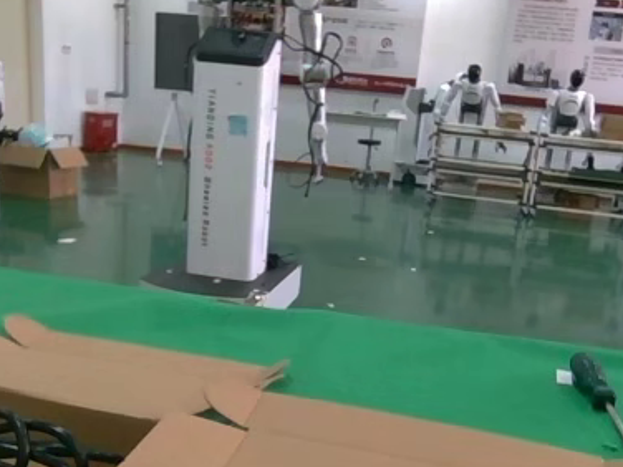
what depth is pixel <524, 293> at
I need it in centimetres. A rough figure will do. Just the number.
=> 379
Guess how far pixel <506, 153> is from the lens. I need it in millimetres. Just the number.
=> 6370
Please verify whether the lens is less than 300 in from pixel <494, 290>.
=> yes
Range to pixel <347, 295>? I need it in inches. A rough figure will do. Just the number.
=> 139
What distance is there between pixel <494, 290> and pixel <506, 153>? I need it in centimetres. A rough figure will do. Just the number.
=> 290
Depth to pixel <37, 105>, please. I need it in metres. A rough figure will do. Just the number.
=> 6.69
